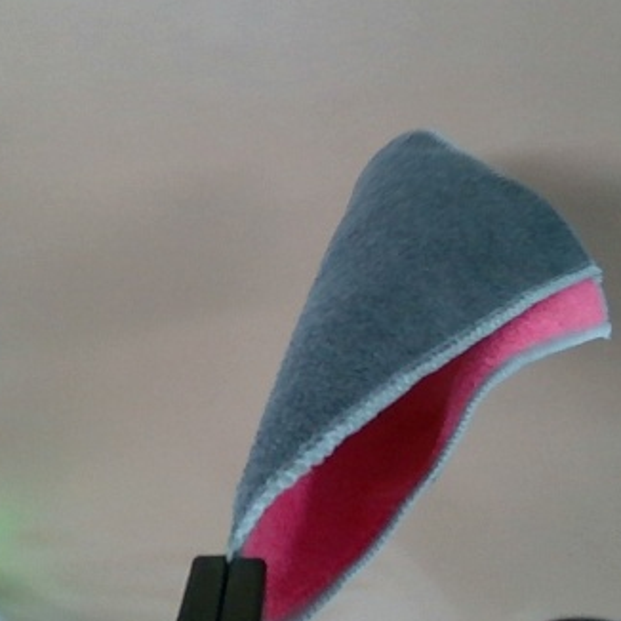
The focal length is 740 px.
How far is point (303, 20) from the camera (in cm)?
51.8
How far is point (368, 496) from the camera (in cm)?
18.7
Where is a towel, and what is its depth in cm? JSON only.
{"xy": [431, 309], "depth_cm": 16.9}
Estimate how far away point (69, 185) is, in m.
0.614
